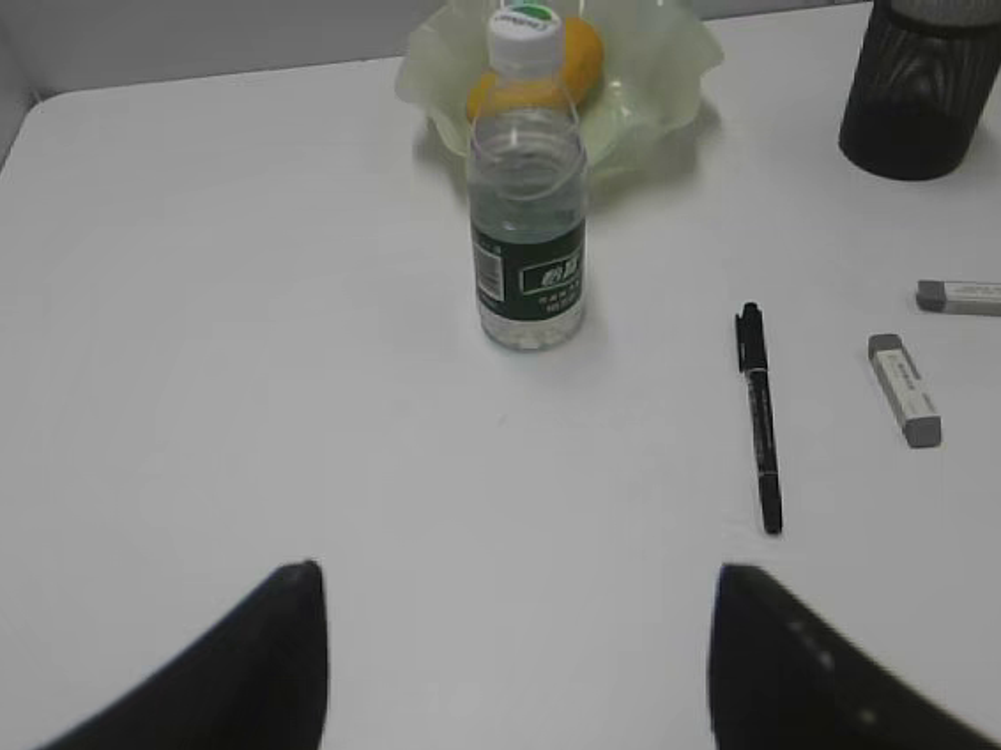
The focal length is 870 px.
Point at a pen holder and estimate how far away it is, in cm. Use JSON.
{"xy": [929, 87], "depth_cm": 50.4}
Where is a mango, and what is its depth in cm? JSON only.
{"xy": [582, 57], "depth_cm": 58.7}
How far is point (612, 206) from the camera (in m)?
0.555
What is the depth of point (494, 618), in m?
0.377
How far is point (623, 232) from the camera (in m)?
0.537
